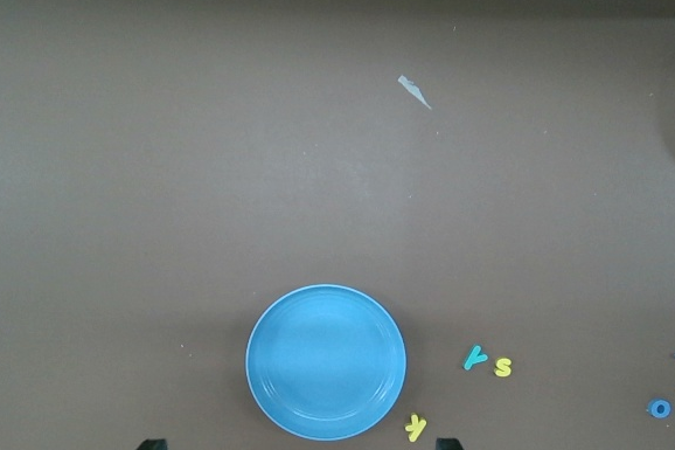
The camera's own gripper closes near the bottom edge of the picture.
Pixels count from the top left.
[request] fingers to the blue plate seen at (326, 362) how far
I need it in centimetres.
[reply] about 41.6cm
